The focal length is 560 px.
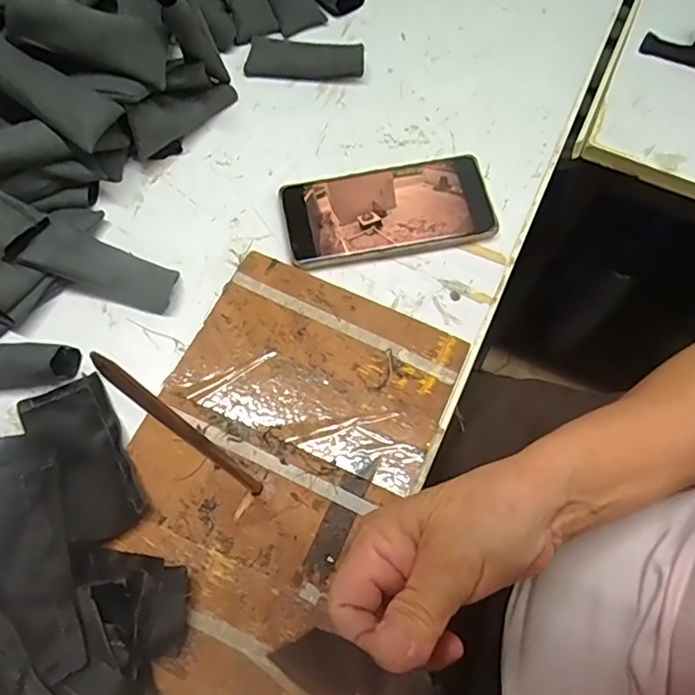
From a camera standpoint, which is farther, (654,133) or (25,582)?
(654,133)

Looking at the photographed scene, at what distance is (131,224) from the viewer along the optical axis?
1.453 ft

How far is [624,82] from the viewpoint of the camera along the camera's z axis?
1.612 ft

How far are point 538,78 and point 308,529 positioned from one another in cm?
43.5

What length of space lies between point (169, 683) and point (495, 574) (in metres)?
0.206

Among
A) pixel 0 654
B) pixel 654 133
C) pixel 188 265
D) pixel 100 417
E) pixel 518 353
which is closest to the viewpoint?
pixel 0 654

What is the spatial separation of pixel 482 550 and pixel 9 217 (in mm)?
368

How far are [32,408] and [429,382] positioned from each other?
267 millimetres

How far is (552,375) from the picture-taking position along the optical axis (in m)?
1.012

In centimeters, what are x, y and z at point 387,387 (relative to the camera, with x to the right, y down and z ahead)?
(2.8, 2.8, 38.6)

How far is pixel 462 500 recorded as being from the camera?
23.7 centimetres

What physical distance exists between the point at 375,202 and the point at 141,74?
19.8 centimetres

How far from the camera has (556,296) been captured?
875mm

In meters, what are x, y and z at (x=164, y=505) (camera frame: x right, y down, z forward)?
(-0.114, 0.099, 0.352)

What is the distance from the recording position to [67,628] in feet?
0.923

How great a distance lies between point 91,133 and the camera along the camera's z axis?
40.1cm

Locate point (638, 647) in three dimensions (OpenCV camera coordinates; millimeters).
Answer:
(142, 147, 278)

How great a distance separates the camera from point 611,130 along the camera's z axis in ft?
1.625

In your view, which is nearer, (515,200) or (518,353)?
(515,200)

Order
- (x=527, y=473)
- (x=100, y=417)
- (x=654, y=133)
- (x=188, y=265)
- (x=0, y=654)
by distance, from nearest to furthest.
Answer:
(x=527, y=473) → (x=0, y=654) → (x=100, y=417) → (x=188, y=265) → (x=654, y=133)

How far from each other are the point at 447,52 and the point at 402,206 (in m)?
0.179

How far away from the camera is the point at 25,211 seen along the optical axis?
1.275 ft

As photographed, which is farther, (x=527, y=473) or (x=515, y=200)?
(x=515, y=200)
